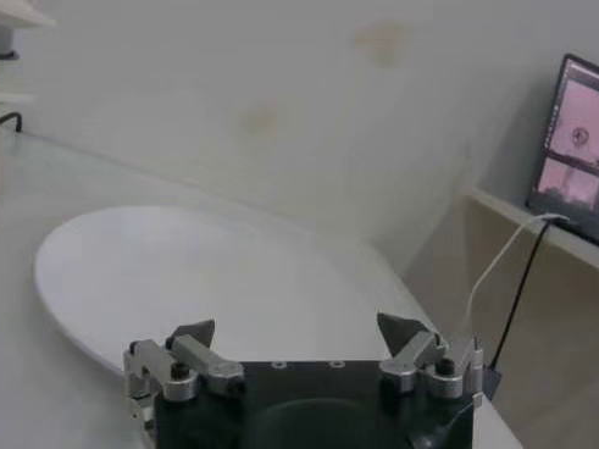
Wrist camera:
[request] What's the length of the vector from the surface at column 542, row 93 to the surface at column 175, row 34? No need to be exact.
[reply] 24 inches
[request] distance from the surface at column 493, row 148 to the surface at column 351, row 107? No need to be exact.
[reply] 11 inches
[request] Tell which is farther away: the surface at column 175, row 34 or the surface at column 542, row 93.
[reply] the surface at column 542, row 93
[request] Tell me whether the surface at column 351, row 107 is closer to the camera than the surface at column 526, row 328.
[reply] yes
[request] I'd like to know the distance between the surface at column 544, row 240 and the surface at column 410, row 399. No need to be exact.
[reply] 19 inches
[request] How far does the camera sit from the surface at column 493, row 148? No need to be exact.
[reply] 29 inches
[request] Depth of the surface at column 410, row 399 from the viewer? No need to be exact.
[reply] 6 inches
